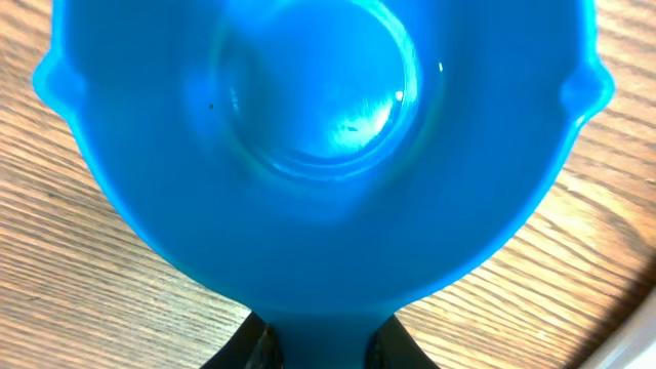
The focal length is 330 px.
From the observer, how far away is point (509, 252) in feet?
0.424

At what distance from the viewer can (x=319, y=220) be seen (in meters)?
0.097

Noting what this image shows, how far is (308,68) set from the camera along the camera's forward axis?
10.3 cm

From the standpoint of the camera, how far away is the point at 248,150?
104 mm

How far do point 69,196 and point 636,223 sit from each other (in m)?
0.212

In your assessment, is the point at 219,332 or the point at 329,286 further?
the point at 219,332

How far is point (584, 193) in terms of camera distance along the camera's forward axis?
124 millimetres

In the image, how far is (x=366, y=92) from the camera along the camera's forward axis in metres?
0.104

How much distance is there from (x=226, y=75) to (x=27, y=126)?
0.070 m

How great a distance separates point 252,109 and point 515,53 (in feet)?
0.239

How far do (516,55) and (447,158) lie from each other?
29 millimetres

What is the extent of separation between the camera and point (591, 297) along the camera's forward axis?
13.7cm

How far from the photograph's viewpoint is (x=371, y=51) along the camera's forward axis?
4.04 inches

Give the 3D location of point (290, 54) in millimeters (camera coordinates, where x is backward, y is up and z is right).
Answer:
(-102, 40, -12)

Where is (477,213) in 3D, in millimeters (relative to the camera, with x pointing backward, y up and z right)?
(-75, -6, 33)

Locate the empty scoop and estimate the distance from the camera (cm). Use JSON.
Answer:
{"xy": [319, 154], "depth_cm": 10.8}

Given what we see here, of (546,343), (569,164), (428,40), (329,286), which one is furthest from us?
(546,343)

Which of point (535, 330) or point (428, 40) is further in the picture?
point (535, 330)
